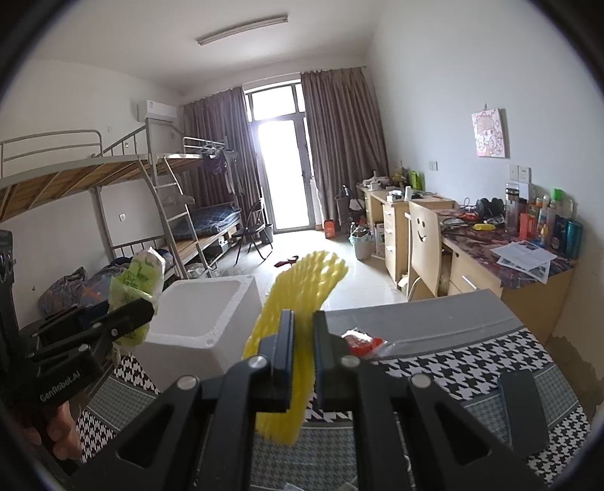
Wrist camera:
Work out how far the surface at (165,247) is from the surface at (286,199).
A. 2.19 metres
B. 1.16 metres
A
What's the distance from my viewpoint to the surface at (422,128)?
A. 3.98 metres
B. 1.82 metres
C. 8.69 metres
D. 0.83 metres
B
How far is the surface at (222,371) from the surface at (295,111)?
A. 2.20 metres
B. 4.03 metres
B
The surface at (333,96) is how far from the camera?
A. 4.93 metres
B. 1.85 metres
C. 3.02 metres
C
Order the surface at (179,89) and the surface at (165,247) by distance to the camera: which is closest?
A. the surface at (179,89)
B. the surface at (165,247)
B
